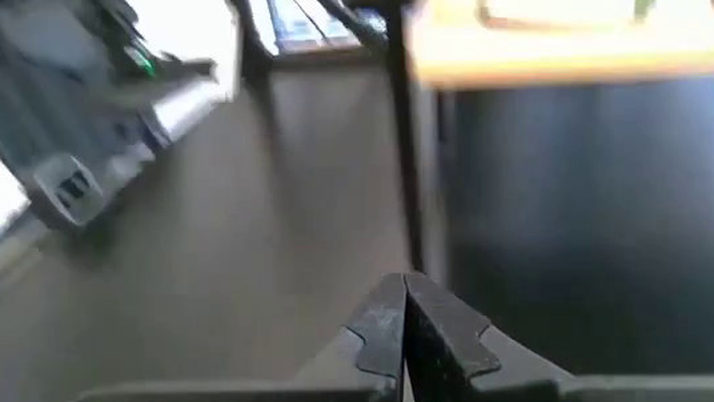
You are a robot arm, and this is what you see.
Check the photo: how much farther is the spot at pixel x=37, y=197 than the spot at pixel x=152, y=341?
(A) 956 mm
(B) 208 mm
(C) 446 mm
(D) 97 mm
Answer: (D)
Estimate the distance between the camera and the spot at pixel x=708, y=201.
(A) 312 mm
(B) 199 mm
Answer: (A)
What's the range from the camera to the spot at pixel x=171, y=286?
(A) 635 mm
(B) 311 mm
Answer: (B)
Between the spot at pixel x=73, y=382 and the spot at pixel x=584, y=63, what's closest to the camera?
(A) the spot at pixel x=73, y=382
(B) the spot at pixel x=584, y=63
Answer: (B)
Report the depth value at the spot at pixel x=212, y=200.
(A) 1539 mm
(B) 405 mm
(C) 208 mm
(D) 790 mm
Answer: (B)
